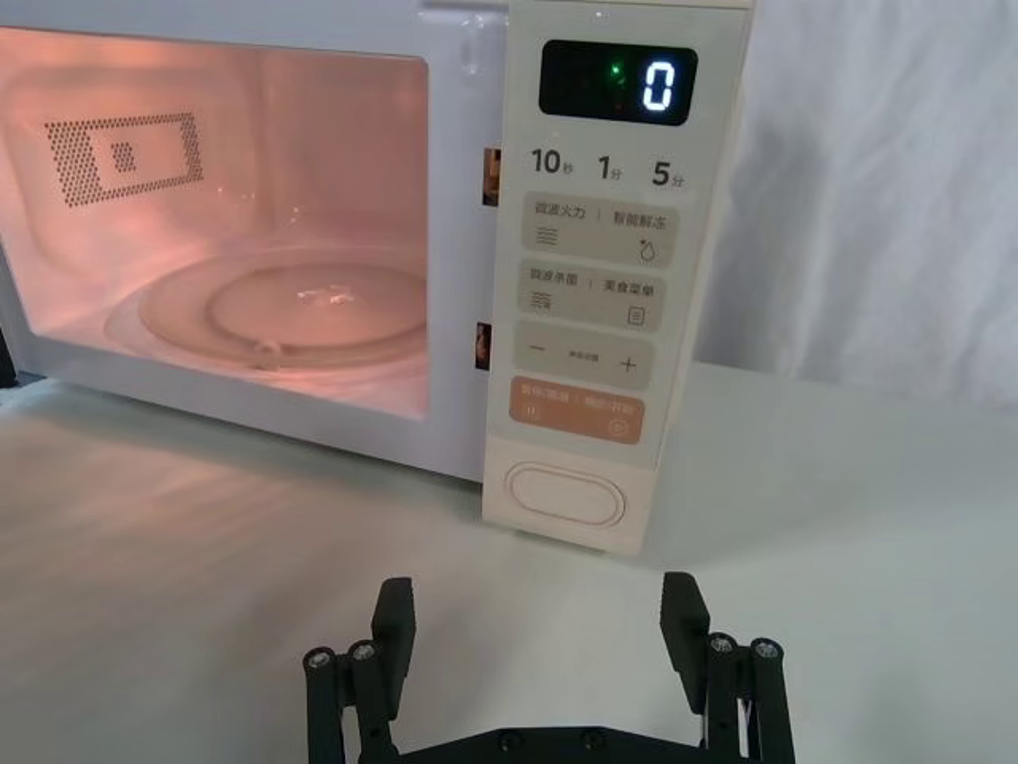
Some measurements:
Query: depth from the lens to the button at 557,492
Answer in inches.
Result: 11.8
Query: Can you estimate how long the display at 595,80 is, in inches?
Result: 2.1
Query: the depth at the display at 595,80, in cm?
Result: 21.5
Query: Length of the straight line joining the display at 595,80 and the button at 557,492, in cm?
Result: 17.7
